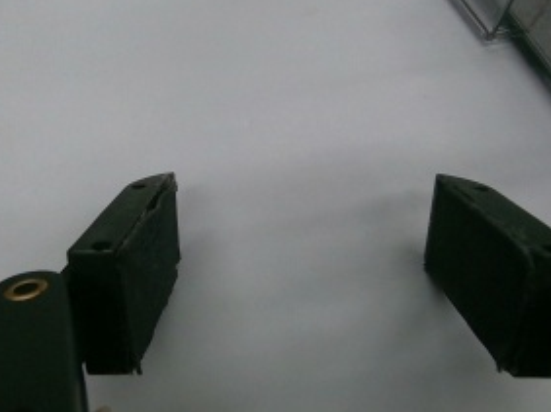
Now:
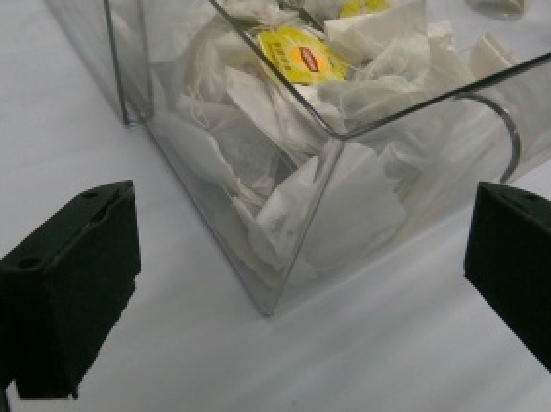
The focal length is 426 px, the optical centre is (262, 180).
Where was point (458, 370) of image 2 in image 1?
out of view
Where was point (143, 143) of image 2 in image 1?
[511, 71]
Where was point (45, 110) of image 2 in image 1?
[367, 7]
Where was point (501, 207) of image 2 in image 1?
on the gripper
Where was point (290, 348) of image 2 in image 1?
out of view
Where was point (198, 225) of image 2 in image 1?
out of view
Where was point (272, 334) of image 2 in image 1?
out of view
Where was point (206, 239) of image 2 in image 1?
out of view
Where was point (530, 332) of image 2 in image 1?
on the gripper
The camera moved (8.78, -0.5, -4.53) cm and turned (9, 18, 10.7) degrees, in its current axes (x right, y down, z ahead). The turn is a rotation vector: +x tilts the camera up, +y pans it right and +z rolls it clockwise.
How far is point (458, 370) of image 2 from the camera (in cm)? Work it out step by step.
Same point in image 1: out of view, so can't triangulate
Estimated depth ≈ 15.6 cm
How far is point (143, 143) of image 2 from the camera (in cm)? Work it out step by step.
Same point in image 1: (511, 71)
Lens distortion: small
Without the rotation = (511, 71) rotated by (-9, -18, -10.7) degrees = (336, 122)
Disparity in x = 336 - 143 = 193 px
Pixels from centre = 336 - 262 = 74 px
Depth = (focal length × move right - pixels from centre × move ahead) / disparity = (426 × 8.78 - 74 × (-4.53)) / 193 = (3740.28 - (-335.22)) / 193 = 4075.5 / 193 = 21.1 cm
